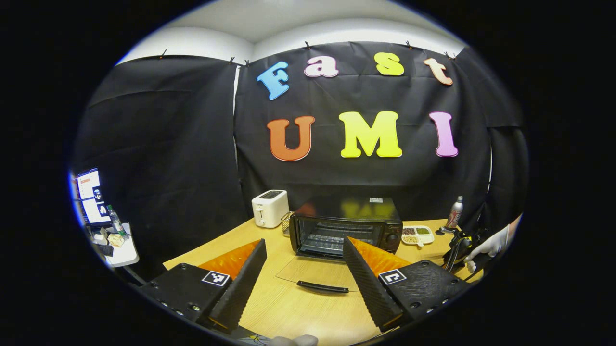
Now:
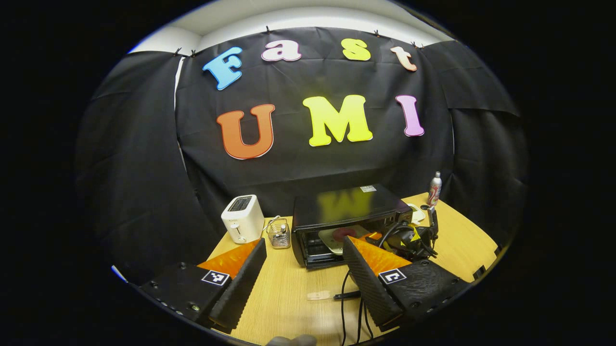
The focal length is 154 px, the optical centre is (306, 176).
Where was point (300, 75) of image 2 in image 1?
[338, 91]
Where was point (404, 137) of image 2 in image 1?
[435, 157]
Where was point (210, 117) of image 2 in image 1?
[262, 122]
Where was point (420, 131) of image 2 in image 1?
[454, 152]
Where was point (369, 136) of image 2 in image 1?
[399, 153]
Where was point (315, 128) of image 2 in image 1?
[348, 141]
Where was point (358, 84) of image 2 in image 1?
[392, 100]
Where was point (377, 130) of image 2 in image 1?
[408, 147]
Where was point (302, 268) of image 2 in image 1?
[296, 255]
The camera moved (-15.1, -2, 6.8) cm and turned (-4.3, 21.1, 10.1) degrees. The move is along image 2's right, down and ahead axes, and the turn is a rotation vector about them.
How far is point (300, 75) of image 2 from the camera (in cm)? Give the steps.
Match in image 1: (338, 91)
Lens distortion: too large to triangulate
Depth by eye ~ 61.2 cm
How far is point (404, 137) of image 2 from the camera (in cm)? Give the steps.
Match in image 1: (435, 157)
Lens distortion: too large to triangulate
Depth by eye ~ 69.1 cm
